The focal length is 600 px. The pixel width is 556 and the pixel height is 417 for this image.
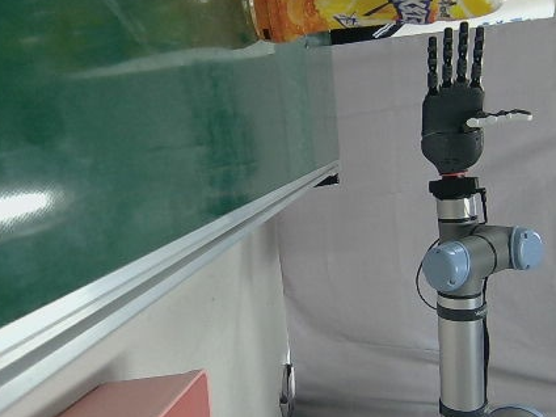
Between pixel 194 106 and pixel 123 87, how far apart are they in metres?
0.084

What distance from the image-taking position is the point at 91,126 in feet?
0.622

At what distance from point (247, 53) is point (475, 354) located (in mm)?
786

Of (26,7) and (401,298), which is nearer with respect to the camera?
(26,7)

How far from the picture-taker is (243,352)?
1.119m

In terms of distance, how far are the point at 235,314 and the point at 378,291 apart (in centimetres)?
53.2

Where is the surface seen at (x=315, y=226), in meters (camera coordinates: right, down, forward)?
(0.093, 0.044, 1.509)

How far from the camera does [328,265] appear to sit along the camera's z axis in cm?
151.7

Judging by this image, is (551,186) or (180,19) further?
(551,186)

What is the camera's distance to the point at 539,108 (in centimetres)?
139.0

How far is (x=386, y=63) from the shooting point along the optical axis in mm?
1440

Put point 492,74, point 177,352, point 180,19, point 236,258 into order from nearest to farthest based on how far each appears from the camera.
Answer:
1. point 180,19
2. point 177,352
3. point 236,258
4. point 492,74

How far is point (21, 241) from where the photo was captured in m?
0.150

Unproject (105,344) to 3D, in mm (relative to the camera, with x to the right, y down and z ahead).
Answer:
(-173, 136, 606)

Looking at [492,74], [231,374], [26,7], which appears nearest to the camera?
[26,7]

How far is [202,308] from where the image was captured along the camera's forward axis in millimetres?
905

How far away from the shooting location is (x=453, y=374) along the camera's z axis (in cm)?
104.3

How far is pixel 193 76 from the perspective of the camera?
11.86 inches

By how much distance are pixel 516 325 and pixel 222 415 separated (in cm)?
82.8

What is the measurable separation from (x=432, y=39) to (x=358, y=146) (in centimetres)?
37.5

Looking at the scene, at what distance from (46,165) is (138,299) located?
2.80 inches

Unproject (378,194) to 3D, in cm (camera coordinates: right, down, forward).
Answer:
(24.4, -3.3, 147.3)

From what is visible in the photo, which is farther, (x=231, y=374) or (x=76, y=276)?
(x=231, y=374)
